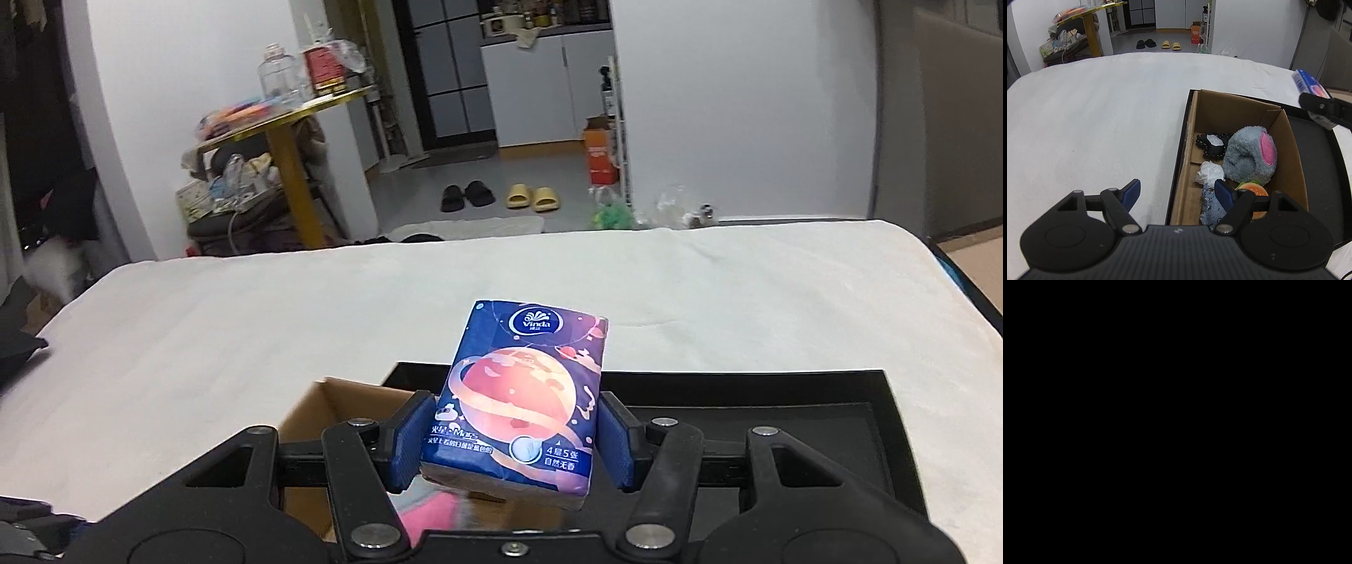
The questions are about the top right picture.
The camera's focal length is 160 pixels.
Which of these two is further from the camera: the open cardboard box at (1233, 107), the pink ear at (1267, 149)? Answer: open cardboard box
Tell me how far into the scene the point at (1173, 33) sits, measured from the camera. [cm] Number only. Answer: 193.0
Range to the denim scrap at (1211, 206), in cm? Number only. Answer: 18.0
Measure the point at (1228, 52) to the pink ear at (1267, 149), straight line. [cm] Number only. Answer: 129.8
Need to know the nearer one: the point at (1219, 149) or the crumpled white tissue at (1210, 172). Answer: crumpled white tissue at (1210, 172)
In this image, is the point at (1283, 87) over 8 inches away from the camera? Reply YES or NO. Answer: YES
